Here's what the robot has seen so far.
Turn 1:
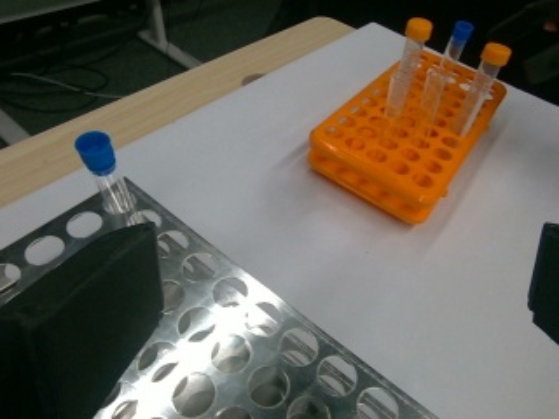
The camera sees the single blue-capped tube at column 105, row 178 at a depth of 210 mm.
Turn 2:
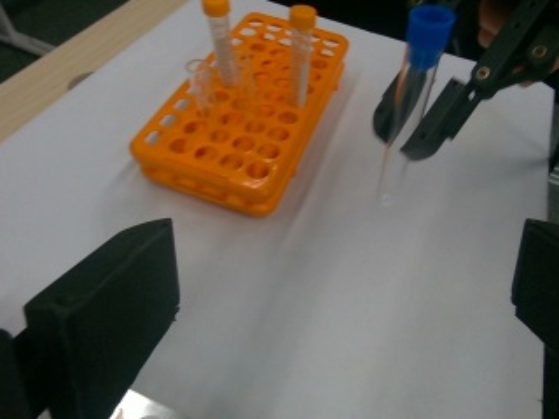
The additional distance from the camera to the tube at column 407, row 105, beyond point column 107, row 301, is 105 mm.
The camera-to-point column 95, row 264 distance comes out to 74 mm.
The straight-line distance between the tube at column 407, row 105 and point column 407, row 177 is 200 mm.
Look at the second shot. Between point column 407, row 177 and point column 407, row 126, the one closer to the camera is point column 407, row 126.
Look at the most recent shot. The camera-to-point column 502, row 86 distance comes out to 158 mm.
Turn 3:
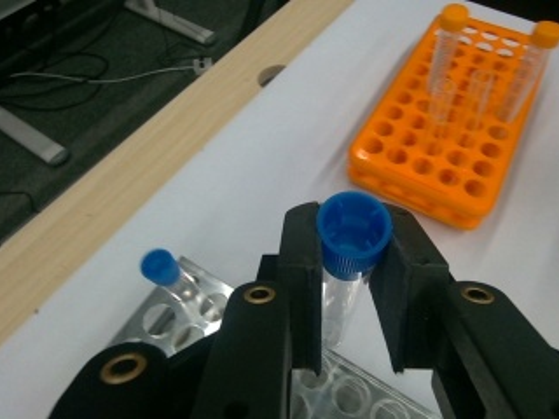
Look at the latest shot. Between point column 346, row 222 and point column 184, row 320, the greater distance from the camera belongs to point column 184, row 320.
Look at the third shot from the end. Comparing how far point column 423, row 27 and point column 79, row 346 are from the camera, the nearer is point column 79, row 346.
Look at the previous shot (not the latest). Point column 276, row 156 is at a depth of 320 mm.
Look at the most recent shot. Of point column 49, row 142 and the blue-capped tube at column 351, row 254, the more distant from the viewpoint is point column 49, row 142.
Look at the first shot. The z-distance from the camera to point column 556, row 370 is 259 mm.
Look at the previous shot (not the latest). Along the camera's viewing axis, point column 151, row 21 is 542 mm out.
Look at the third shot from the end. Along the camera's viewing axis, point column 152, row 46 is 1800 mm out.
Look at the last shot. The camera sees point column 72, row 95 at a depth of 1473 mm.
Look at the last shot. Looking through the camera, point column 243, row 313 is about 67 mm away.
